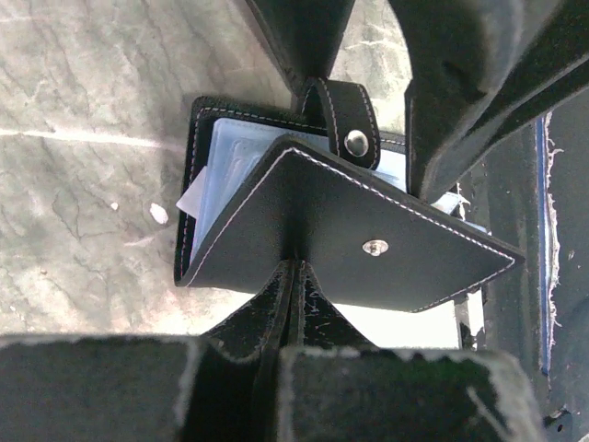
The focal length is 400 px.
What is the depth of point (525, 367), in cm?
27.4
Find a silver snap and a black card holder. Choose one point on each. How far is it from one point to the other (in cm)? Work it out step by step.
Silver snap: at (356, 143), depth ≈ 13.9 cm
Black card holder: at (310, 206), depth ≈ 12.3 cm
Offset across the image ≈ 2.8 cm
Depth offset = 13.9 - 12.3 = 1.6 cm
Straight-line distance = √(offset across the image² + depth offset²) = √(2.8² + 1.6²) = 3.2 cm
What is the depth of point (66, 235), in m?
0.139
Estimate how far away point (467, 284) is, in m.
0.161
